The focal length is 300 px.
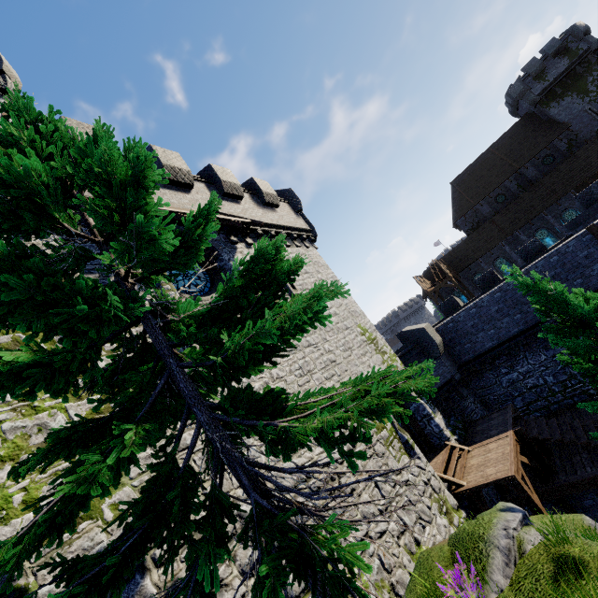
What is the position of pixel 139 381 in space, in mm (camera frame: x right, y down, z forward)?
(-2104, 1092, 3949)

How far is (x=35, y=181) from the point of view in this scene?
12.3 ft

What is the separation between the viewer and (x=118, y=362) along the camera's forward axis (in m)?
4.52

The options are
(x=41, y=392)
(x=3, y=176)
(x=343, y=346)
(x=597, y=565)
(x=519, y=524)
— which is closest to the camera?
(x=3, y=176)

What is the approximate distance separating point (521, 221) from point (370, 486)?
3883 centimetres

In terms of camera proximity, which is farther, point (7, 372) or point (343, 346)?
point (343, 346)

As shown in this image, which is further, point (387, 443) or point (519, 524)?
point (387, 443)

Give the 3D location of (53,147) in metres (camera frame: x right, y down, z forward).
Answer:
(-3.31, -2.05, 4.04)

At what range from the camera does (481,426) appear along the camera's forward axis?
14945 mm

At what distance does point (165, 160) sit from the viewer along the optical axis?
12.2 m

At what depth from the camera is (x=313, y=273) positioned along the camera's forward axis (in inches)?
649

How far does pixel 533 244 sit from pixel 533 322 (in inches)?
238

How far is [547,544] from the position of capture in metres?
4.76

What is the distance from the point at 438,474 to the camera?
1198cm

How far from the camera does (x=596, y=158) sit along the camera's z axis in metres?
31.7

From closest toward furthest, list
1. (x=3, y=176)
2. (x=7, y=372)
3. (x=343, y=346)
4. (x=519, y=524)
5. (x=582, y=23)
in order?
(x=7, y=372) → (x=3, y=176) → (x=519, y=524) → (x=343, y=346) → (x=582, y=23)

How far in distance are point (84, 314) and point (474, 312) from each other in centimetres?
1897

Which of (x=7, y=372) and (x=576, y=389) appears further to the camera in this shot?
(x=576, y=389)

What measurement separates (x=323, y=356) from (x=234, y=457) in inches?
352

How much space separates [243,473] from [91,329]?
7.47ft

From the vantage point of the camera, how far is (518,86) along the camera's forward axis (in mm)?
36062

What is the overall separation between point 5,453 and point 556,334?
11793 millimetres

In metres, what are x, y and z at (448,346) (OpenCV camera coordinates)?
(9.22, 2.90, 18.38)
